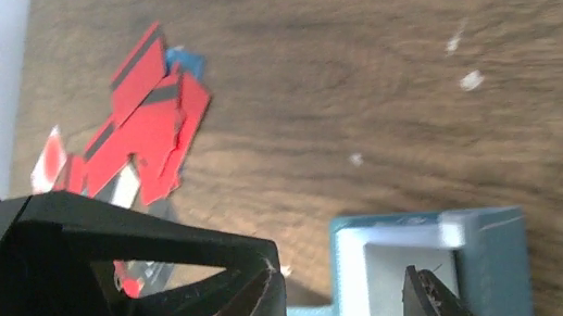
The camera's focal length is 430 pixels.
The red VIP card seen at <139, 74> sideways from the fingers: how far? 165 mm to the left
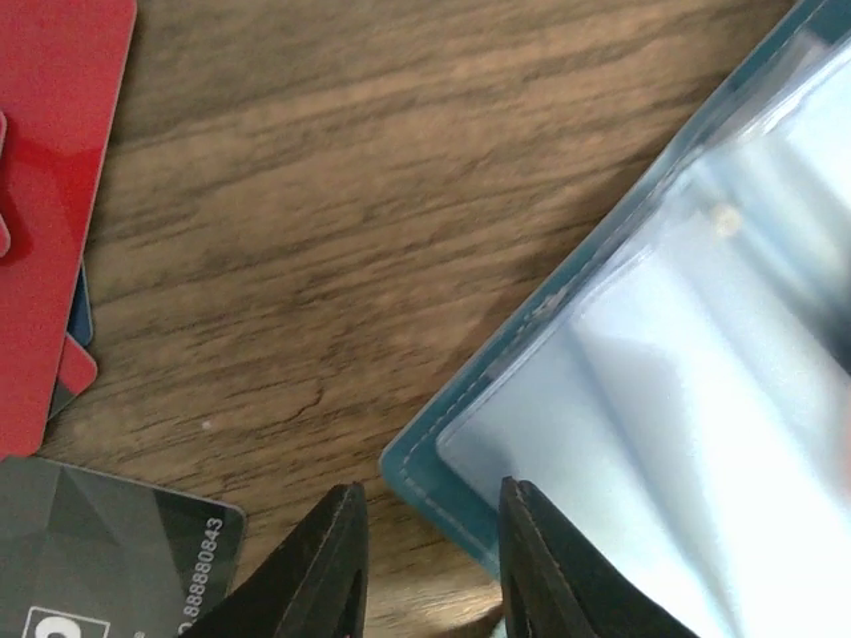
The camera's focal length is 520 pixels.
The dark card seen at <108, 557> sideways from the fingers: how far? 62 mm to the left
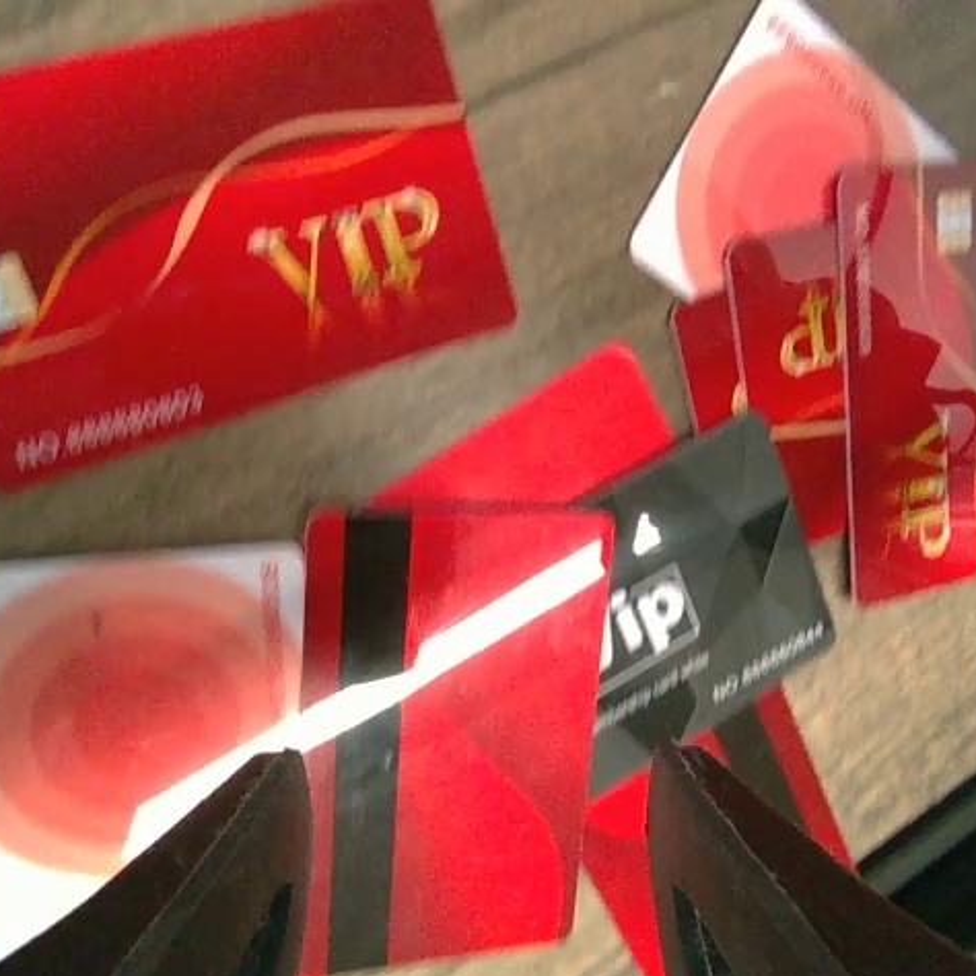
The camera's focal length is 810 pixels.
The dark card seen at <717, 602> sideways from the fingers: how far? 46 mm to the right
